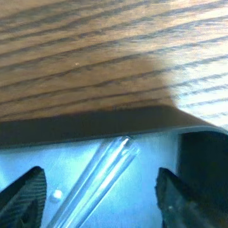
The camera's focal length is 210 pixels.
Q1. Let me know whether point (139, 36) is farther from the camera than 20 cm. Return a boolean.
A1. false

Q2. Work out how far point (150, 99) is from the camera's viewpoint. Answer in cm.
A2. Its depth is about 11.8 cm.

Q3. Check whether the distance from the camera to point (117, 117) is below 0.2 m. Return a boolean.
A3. true

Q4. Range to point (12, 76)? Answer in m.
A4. Approximately 0.104 m.

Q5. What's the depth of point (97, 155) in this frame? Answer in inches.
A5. Looks like 5.0 in.

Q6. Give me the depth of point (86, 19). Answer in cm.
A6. 9.9 cm or so.

